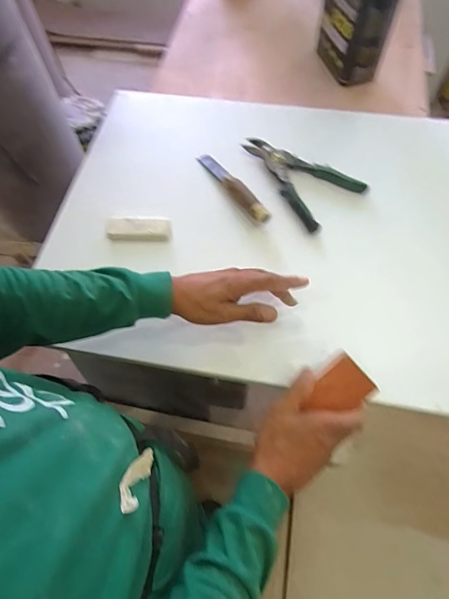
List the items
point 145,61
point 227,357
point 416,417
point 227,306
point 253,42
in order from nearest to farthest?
1. point 227,306
2. point 227,357
3. point 253,42
4. point 416,417
5. point 145,61

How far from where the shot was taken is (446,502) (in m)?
1.271

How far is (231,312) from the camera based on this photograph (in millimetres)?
485

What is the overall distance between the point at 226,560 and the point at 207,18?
3.672ft

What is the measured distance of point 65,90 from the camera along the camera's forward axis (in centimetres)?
133.6

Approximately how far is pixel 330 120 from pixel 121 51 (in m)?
1.563

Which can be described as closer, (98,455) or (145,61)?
(98,455)

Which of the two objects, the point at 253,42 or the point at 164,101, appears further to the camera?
the point at 253,42

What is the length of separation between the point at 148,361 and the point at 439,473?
127.8cm

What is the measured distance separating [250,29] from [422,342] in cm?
87.5

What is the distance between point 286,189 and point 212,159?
15.7 centimetres

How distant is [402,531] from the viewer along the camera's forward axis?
1.260 metres

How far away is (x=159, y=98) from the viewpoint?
2.607 ft

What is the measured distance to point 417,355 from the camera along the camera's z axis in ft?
1.813

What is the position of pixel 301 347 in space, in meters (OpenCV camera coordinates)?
(0.112, 0.071, 0.548)

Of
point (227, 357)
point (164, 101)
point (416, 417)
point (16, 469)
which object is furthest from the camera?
point (416, 417)

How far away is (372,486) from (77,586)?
1.372 metres

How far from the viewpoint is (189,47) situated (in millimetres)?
887

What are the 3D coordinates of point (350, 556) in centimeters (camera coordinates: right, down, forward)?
(43.0, 87.4, 127.0)

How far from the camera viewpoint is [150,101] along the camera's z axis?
2.620 feet

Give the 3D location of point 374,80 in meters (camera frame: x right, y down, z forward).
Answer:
(0.345, -0.505, 0.859)

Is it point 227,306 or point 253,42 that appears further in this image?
point 253,42

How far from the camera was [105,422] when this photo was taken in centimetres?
39.6
